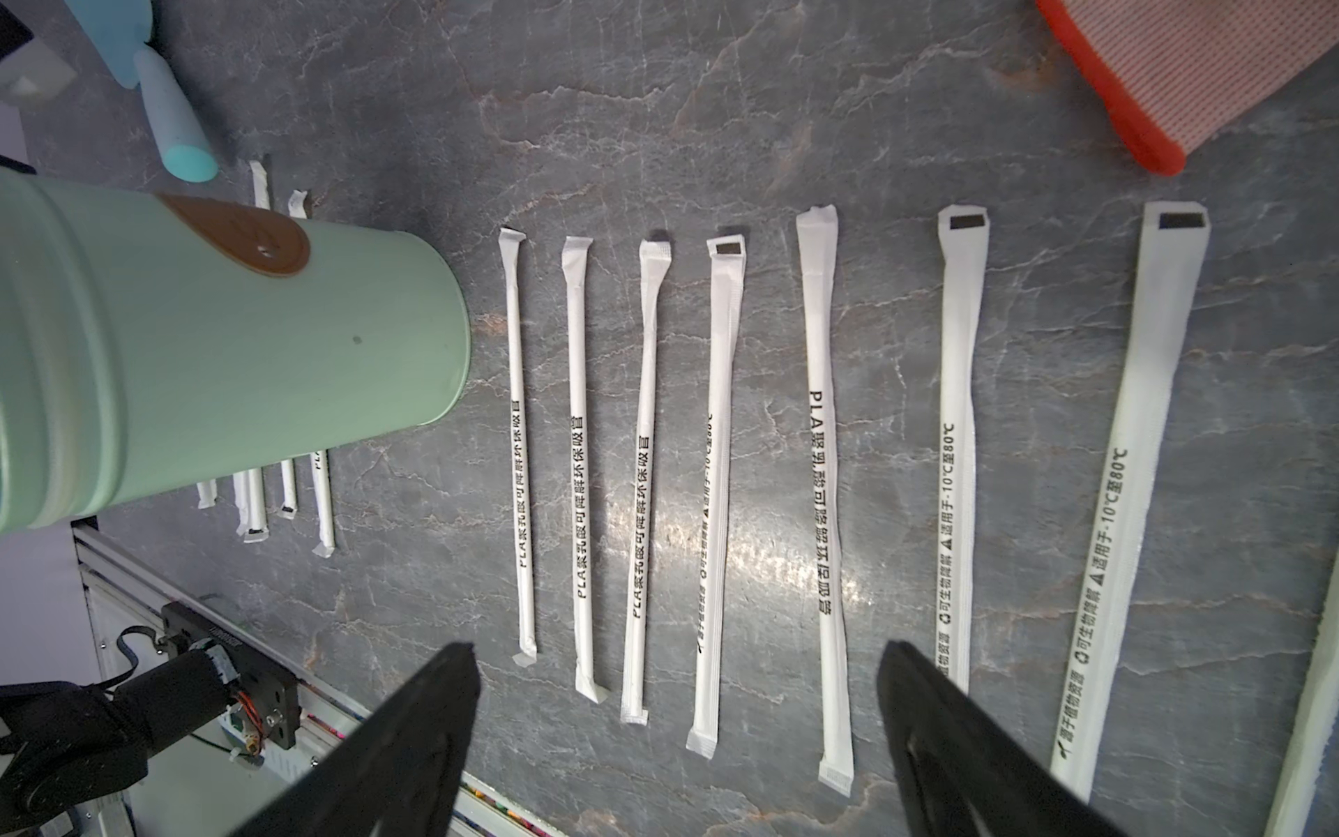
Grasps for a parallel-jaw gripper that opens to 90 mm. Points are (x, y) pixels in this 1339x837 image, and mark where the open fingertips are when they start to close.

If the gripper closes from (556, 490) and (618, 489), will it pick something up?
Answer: Yes

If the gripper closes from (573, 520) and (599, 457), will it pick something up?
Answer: No

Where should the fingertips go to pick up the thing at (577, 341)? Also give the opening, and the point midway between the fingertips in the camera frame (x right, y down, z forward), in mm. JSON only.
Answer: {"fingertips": [[562, 487], [612, 495]], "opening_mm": 30, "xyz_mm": [-44, 40, 242]}

